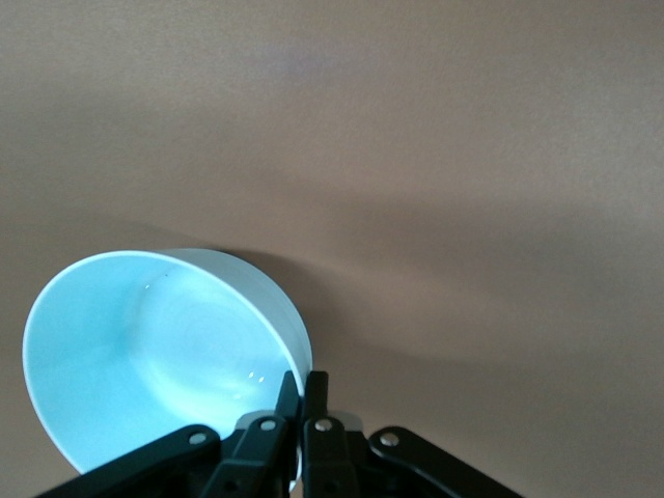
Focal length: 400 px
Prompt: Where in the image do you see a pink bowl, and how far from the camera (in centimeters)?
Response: I'd need a view that shows the pink bowl, and this one doesn't.

